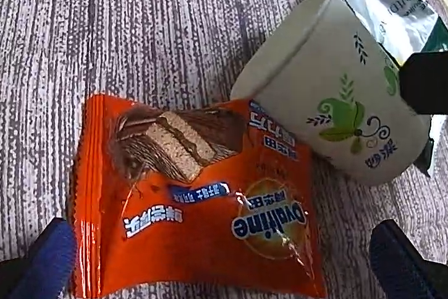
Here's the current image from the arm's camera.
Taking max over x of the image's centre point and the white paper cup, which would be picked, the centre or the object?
The object
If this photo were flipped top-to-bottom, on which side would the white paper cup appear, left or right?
Right
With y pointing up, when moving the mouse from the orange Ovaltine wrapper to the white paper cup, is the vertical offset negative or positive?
Positive
